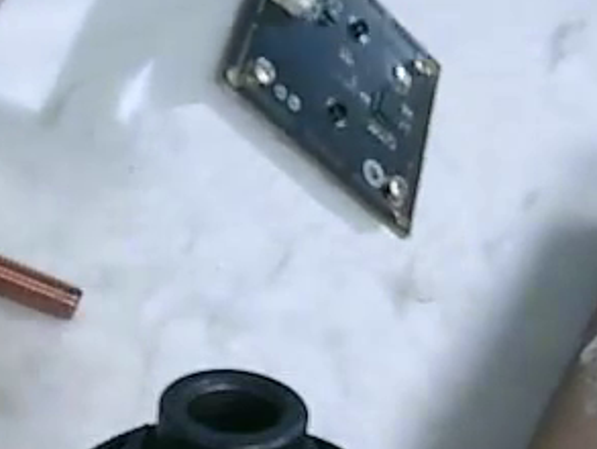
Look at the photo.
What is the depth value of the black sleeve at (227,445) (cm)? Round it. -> 11
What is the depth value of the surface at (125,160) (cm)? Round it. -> 26
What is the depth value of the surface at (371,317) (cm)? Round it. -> 25
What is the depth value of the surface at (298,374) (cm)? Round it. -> 24
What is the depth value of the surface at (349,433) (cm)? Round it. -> 23
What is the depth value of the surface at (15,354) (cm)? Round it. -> 22
